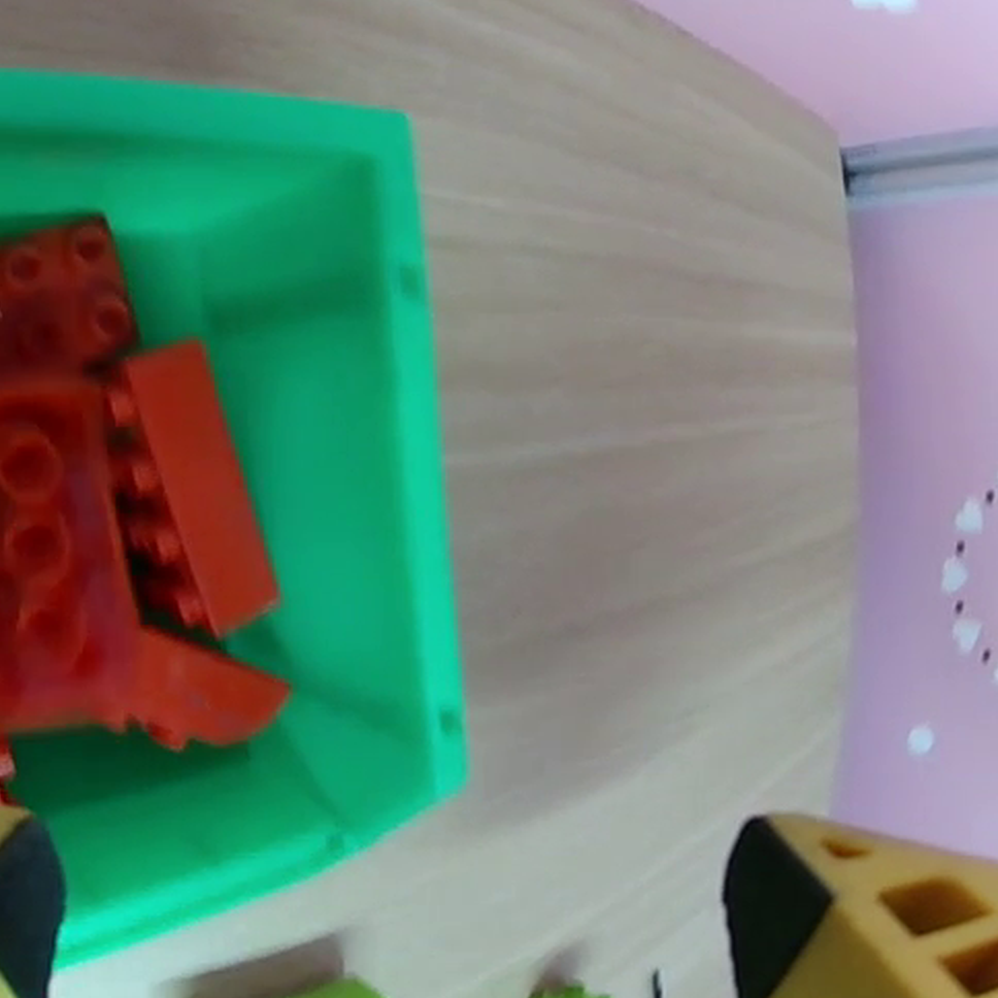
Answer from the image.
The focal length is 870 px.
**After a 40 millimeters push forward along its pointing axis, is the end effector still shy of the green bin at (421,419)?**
yes

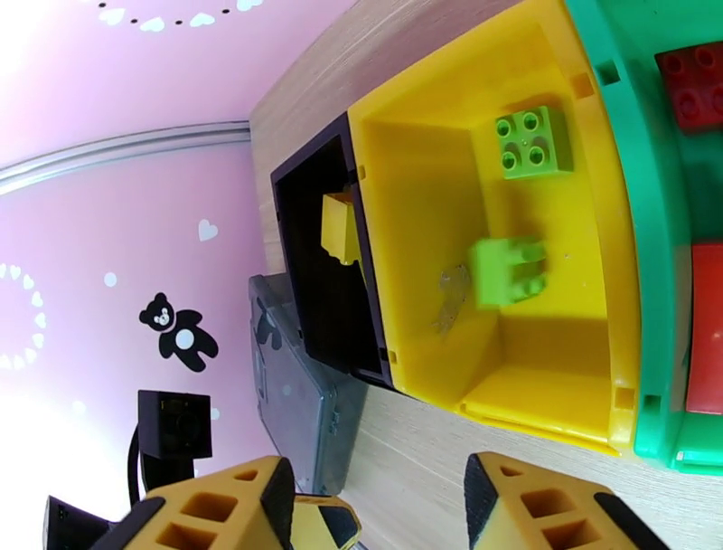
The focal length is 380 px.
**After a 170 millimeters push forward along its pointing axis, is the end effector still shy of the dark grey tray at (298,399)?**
yes

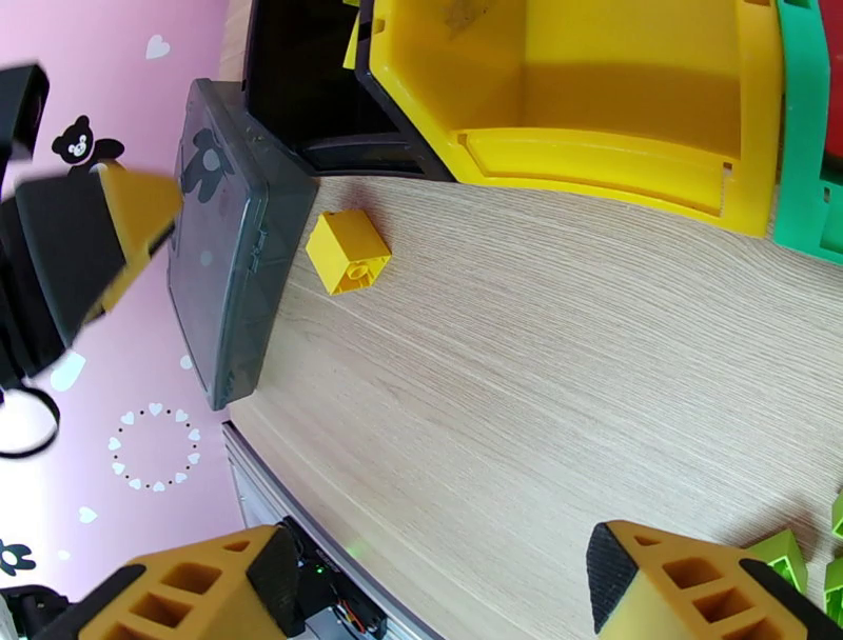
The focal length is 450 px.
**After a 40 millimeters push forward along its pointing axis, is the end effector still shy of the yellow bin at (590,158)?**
yes

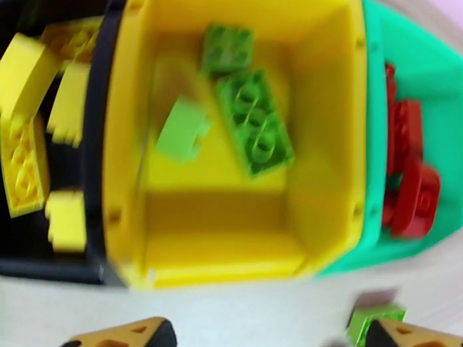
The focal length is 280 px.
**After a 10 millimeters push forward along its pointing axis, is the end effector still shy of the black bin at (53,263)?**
yes

